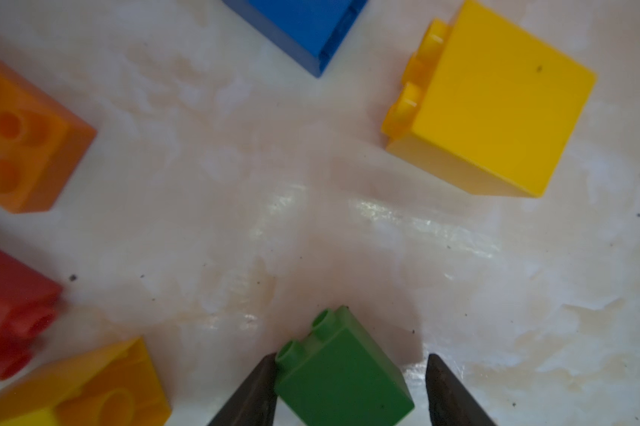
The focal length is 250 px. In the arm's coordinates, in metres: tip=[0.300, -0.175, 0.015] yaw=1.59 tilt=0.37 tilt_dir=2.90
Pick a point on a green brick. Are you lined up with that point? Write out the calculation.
Green brick: pixel (340, 384)
Going straight down, the gripper lands at: (352, 363)
Offset right in the image ≈ -0.005 m
Offset up in the image ≈ 0.001 m
Image right, in the arm's axes = (cos(yaw), sin(yaw)) = (cos(1.59), sin(1.59)) = (-0.019, 1.000)
Image up, in the arm's axes = (-sin(yaw), cos(yaw)) = (-1.000, -0.019)
Move = offset right × image right + offset up × image up = -0.005 × (-0.019, 1.000) + 0.001 × (-1.000, -0.019) = (-0.001, -0.005) m
New position = tip + move = (0.300, -0.175) + (-0.001, -0.005) = (0.299, -0.180) m
Distance to move = √((-0.001)² + (-0.005)²) = 0.005 m
Lined up (within 0.02 m)? 0.005 < 0.02, so yes
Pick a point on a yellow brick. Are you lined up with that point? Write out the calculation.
Yellow brick: pixel (483, 115)
Going straight down, the gripper lands at: (352, 363)
Offset right in the image ≈ 0.030 m
Offset up in the image ≈ 0.078 m
Image right, in the arm's axes = (cos(yaw), sin(yaw)) = (cos(1.59), sin(1.59)) = (-0.019, 1.000)
Image up, in the arm's axes = (-sin(yaw), cos(yaw)) = (-1.000, -0.019)
Move = offset right × image right + offset up × image up = 0.030 × (-0.019, 1.000) + 0.078 × (-1.000, -0.019) = (-0.079, 0.029) m
New position = tip + move = (0.300, -0.175) + (-0.079, 0.029) = (0.221, -0.146) m
Distance to move = √((-0.079)² + 0.029²) = 0.084 m
Lined up (within 0.02 m)? 0.084 ≥ 0.02, so no
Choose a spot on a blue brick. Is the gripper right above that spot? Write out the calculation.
Blue brick: pixel (305, 25)
Going straight down, the gripper lands at: (352, 363)
Offset right in the image ≈ -0.015 m
Offset up in the image ≈ 0.104 m
Image right, in the arm's axes = (cos(yaw), sin(yaw)) = (cos(1.59), sin(1.59)) = (-0.019, 1.000)
Image up, in the arm's axes = (-sin(yaw), cos(yaw)) = (-1.000, -0.019)
Move = offset right × image right + offset up × image up = -0.015 × (-0.019, 1.000) + 0.104 × (-1.000, -0.019) = (-0.104, -0.017) m
New position = tip + move = (0.300, -0.175) + (-0.104, -0.017) = (0.196, -0.192) m
Distance to move = √((-0.104)² + (-0.017)²) = 0.105 m
Lined up (within 0.02 m)? 0.105 ≥ 0.02, so no
